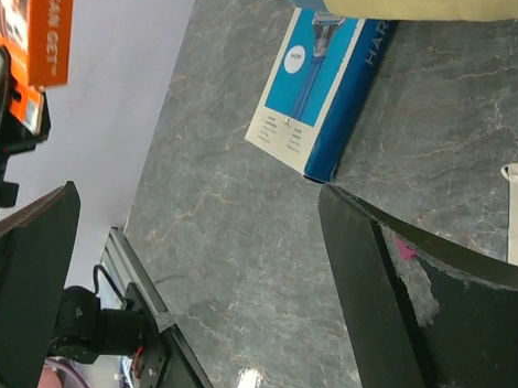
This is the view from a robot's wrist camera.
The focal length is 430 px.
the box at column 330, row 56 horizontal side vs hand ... Right
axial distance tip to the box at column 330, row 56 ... 21.8 cm
